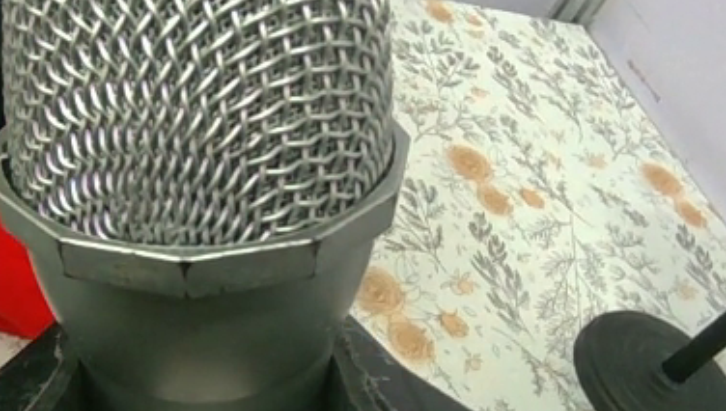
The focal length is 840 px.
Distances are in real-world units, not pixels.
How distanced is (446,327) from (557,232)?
0.16m

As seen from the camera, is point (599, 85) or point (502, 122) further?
point (599, 85)

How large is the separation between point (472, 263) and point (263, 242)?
524mm

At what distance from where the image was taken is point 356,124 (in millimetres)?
94

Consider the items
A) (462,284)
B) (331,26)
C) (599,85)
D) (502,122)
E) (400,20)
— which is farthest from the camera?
(599,85)

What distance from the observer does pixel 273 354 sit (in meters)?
0.10

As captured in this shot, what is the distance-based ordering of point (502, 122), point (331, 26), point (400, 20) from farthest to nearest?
point (400, 20) > point (502, 122) > point (331, 26)

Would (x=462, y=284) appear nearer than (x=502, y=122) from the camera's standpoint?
Yes

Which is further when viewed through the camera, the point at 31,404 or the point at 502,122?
the point at 502,122

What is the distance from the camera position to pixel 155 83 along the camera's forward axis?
84 millimetres

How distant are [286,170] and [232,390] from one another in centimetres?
3.1

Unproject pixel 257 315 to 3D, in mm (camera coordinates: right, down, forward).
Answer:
(-12, 13, 96)

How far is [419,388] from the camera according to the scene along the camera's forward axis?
102 mm

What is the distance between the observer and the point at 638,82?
0.90m

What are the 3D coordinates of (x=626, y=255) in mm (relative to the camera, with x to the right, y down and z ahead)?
(198, 39, 685)

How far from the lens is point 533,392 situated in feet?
1.78

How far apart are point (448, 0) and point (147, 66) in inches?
32.33

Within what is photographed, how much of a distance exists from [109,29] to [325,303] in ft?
0.14

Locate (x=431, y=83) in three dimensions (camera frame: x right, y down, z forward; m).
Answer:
(0.056, -0.106, 0.750)

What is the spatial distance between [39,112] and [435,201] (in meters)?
0.56

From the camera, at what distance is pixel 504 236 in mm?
642

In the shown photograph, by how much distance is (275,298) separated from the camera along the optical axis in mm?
95

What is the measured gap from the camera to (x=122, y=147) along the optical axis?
0.282ft
